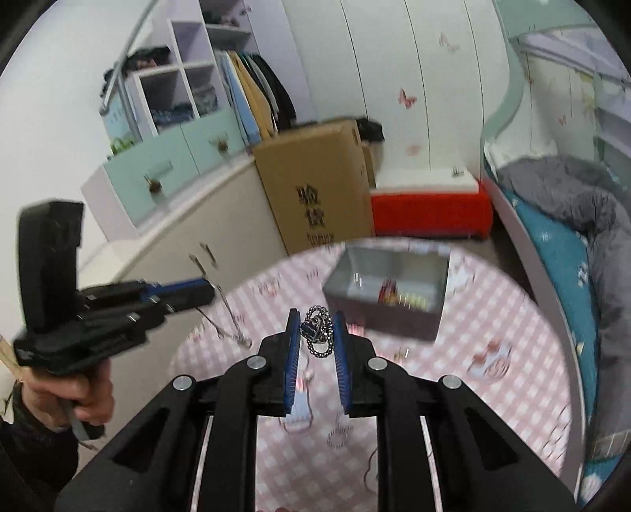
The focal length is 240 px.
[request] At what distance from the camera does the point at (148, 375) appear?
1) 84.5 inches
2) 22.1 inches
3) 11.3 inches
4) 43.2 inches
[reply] 2)
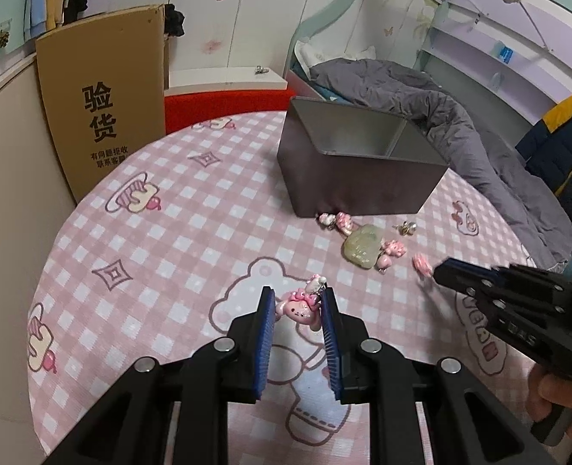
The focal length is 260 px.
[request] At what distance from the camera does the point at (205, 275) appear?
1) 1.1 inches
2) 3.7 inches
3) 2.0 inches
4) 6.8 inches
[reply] 4)
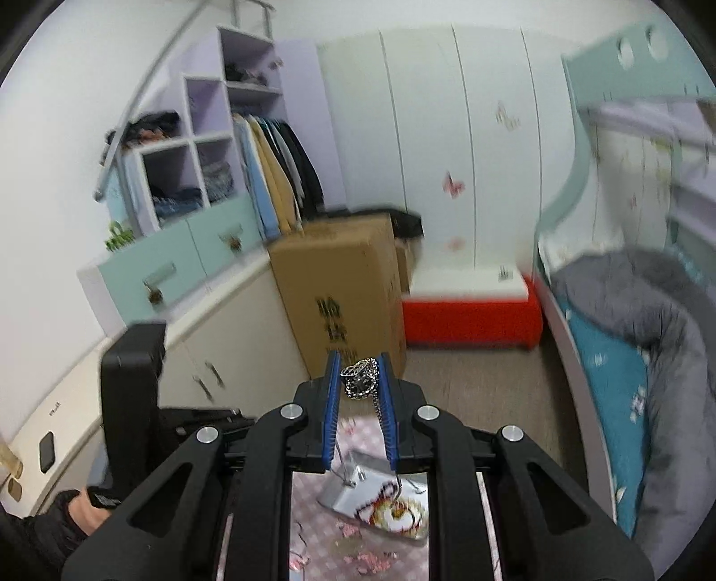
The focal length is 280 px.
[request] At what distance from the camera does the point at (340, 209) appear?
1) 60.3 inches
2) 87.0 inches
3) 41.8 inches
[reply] 1)
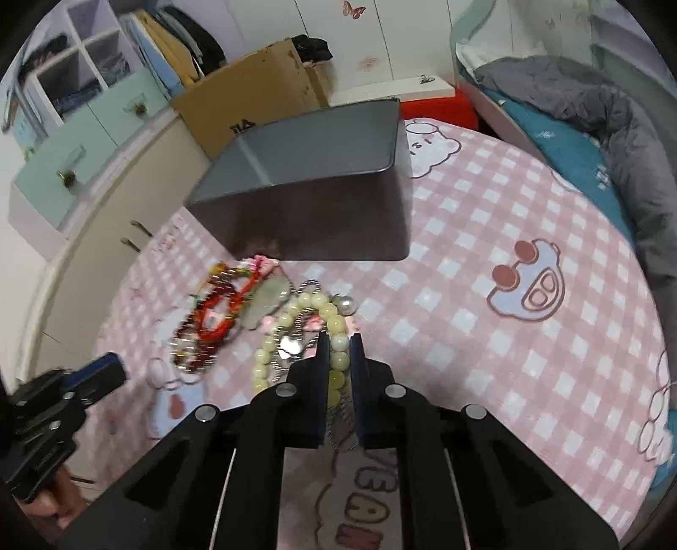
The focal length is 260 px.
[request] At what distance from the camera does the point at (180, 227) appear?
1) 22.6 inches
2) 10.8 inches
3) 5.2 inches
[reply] 2)
